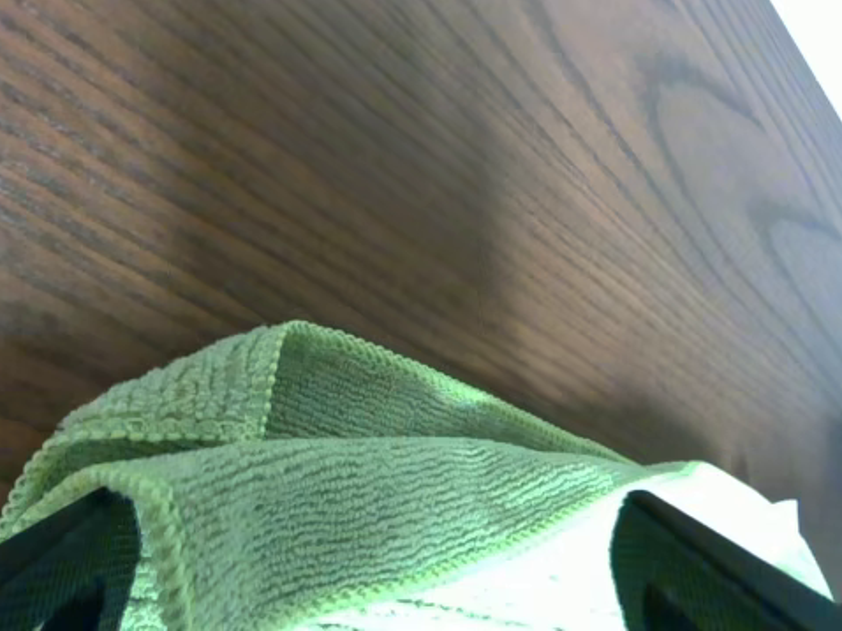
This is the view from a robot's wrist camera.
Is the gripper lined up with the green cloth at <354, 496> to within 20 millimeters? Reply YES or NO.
YES
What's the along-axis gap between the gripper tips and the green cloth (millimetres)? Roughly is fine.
14 millimeters
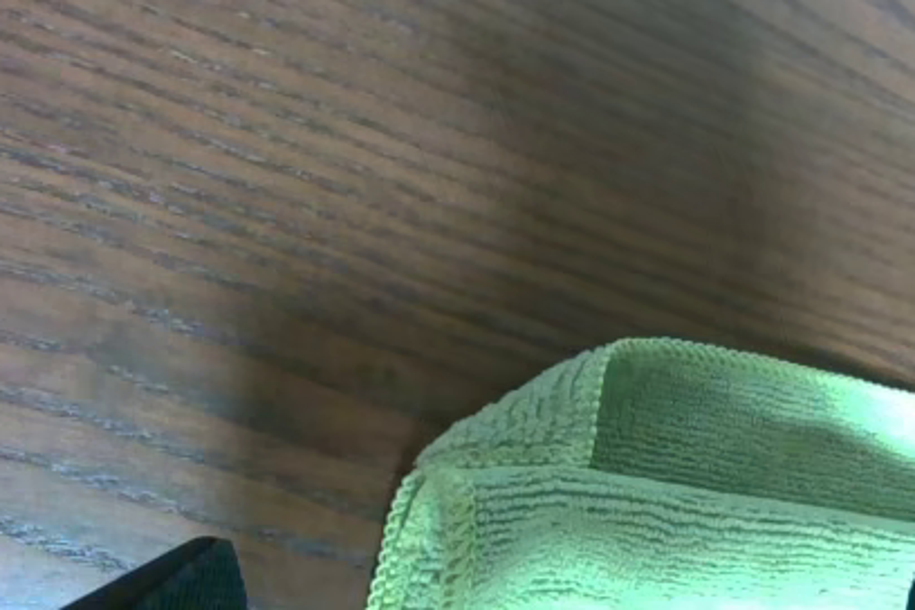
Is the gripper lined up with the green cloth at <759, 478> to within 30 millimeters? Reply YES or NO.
NO
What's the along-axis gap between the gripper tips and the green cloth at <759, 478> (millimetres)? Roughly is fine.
72 millimeters
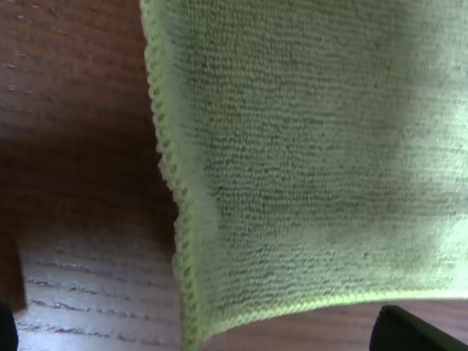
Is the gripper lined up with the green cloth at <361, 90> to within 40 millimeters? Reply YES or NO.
NO
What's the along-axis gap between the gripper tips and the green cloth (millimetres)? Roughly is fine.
45 millimeters
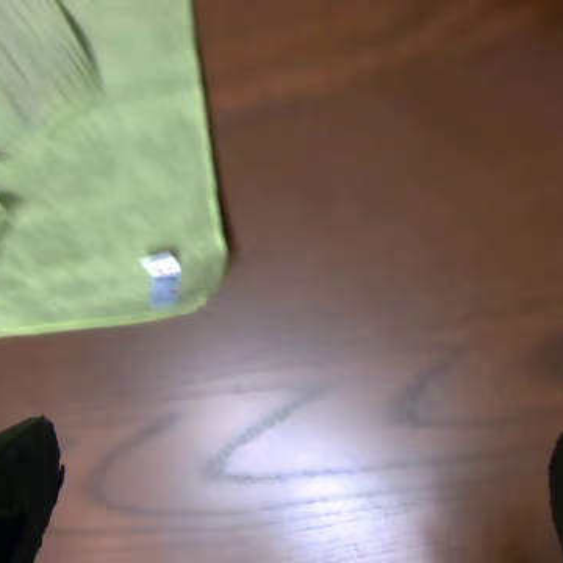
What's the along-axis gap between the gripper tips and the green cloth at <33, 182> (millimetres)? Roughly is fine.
262 millimeters
